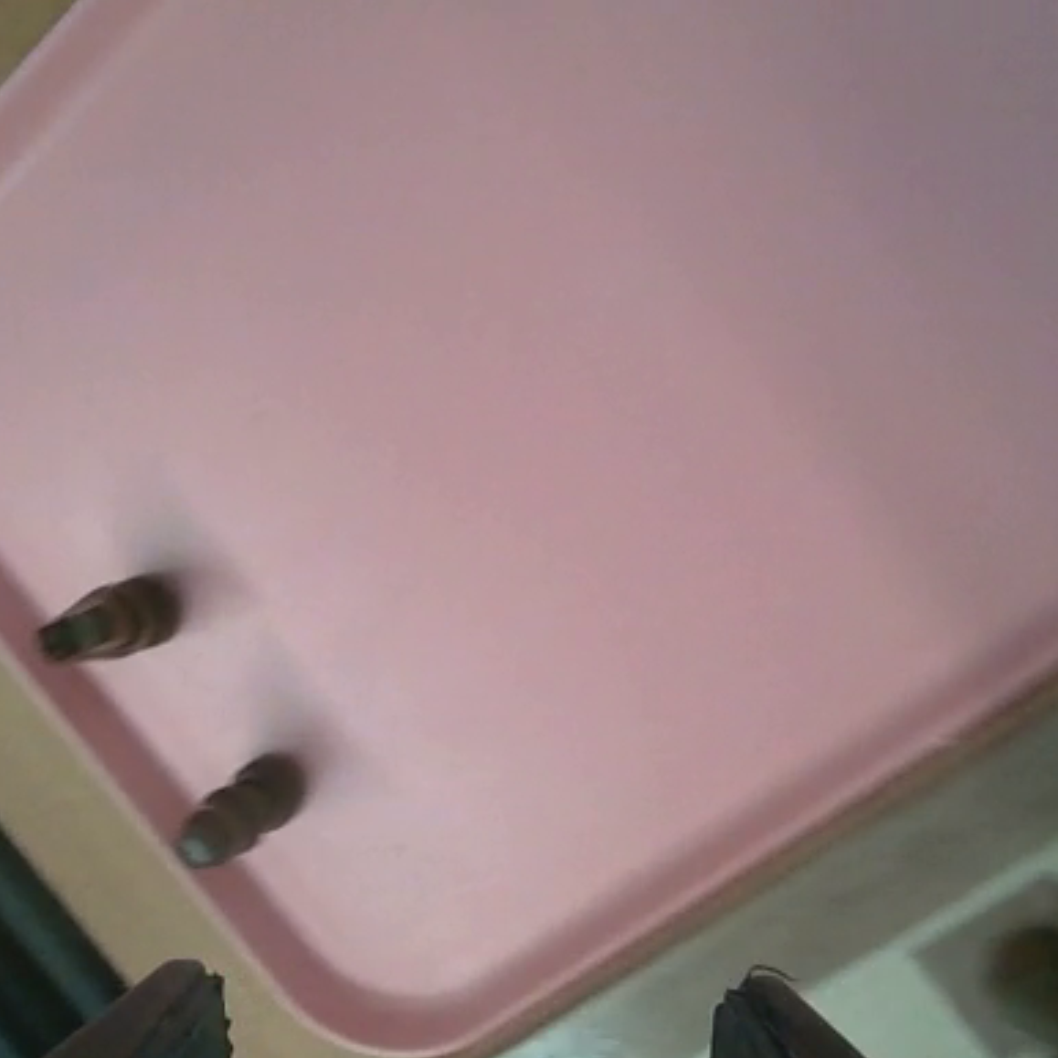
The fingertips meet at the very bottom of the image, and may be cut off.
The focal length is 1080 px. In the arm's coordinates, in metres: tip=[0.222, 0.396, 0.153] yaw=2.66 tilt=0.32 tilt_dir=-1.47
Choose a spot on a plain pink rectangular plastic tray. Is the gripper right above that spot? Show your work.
Plain pink rectangular plastic tray: at (634, 404)
Going straight down, the gripper lands at: (604, 691)
Error right in the image ≈ 0.005 m
Error up in the image ≈ 0.060 m
Image right, in the arm's axes = (cos(yaw), sin(yaw)) = (cos(2.66), sin(2.66)) = (-0.886, 0.463)
Image up, in the arm's axes = (-sin(yaw), cos(yaw)) = (-0.463, -0.886)
Move = error right × image right + error up × image up = 0.005 × (-0.886, 0.463) + 0.060 × (-0.463, -0.886) = (-0.032, -0.051) m
New position = tip + move = (0.222, 0.396) + (-0.032, -0.051) = (0.190, 0.345) m
Distance to move = √((-0.032)² + (-0.051)²) = 0.060 m
Lined up (within 0.02 m)? 0.060 ≥ 0.02, so no
